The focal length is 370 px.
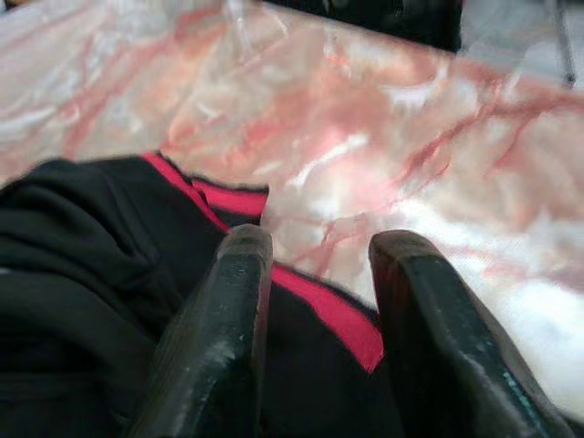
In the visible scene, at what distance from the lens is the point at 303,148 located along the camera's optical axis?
25.0 cm

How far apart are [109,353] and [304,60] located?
10.92 inches

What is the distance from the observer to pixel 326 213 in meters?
0.21

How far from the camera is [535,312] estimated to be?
16.1 cm

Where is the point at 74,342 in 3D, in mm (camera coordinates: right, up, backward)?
(-58, -33, -98)

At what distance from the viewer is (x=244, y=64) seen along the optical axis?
1.082 ft

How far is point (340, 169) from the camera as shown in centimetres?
23.3

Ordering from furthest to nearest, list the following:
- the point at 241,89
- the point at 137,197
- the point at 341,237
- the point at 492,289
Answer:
the point at 241,89 > the point at 341,237 > the point at 492,289 > the point at 137,197

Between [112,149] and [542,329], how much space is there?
305 mm

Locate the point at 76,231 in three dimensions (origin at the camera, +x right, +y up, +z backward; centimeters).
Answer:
(-6.8, -0.4, -11.5)

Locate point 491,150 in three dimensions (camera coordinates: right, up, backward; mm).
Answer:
(116, 39, -219)

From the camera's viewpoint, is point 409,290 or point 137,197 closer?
point 409,290

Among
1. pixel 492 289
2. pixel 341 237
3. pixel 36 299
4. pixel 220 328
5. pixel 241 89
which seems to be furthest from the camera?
pixel 241 89

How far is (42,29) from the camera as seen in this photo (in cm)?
47.7

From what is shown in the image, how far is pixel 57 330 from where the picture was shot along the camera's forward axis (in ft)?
0.32

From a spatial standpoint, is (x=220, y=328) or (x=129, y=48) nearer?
(x=220, y=328)

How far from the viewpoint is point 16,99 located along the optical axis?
380 millimetres

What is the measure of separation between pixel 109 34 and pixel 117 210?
1.313 feet

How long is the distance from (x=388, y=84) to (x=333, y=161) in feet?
0.27

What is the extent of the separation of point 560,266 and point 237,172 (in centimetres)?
18.7

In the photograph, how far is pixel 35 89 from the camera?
0.39 meters

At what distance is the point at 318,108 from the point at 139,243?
18.8 centimetres

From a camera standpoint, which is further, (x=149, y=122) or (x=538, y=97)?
(x=149, y=122)
